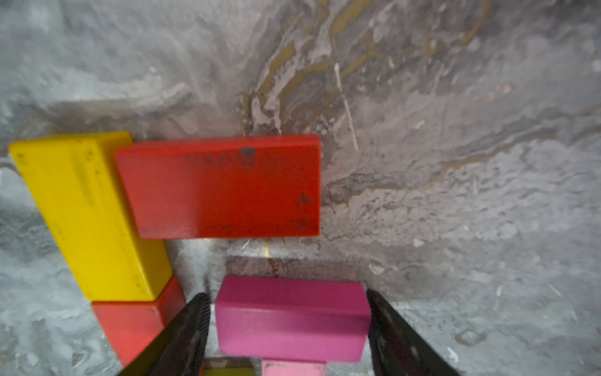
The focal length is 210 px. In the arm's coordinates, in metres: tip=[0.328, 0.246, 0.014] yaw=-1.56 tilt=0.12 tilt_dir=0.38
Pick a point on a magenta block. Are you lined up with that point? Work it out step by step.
Magenta block: pixel (280, 319)
Spot straight below the gripper: (289, 305)
Offset right in the picture ≈ -0.003 m
Offset up in the picture ≈ 0.008 m (measured in the arm's xy plane; from this camera angle, the point appears below the landing spot)
Picture right, in the arm's axes = (cos(yaw), sin(yaw)) = (cos(-1.56), sin(-1.56)) = (0.011, -1.000)
Picture up, in the arm's axes = (-sin(yaw), cos(yaw)) = (1.000, 0.011)
Move = offset right × picture right + offset up × picture up = -0.003 × (0.011, -1.000) + 0.008 × (1.000, 0.011) = (0.008, 0.003) m
Goal = tip + move = (0.328, 0.246) + (0.008, 0.003) = (0.336, 0.249) m
Length of the move = √(0.008² + 0.003²) = 0.009 m
Lined up (within 0.02 m)? 0.009 < 0.02, so yes
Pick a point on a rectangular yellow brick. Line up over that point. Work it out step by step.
Rectangular yellow brick: pixel (120, 265)
Spot straight below the gripper: (289, 305)
Offset right in the picture ≈ -0.062 m
Offset up in the picture ≈ 0.029 m
Picture right, in the arm's axes = (cos(yaw), sin(yaw)) = (cos(-1.56), sin(-1.56)) = (0.011, -1.000)
Picture up, in the arm's axes = (-sin(yaw), cos(yaw)) = (1.000, 0.011)
Move = offset right × picture right + offset up × picture up = -0.062 × (0.011, -1.000) + 0.029 × (1.000, 0.011) = (0.028, 0.062) m
Goal = tip + move = (0.328, 0.246) + (0.028, 0.062) = (0.356, 0.308) m
Length of the move = √(0.028² + 0.062²) = 0.068 m
Lined up before the move (within 0.02 m)? 0.068 ≥ 0.02, so no
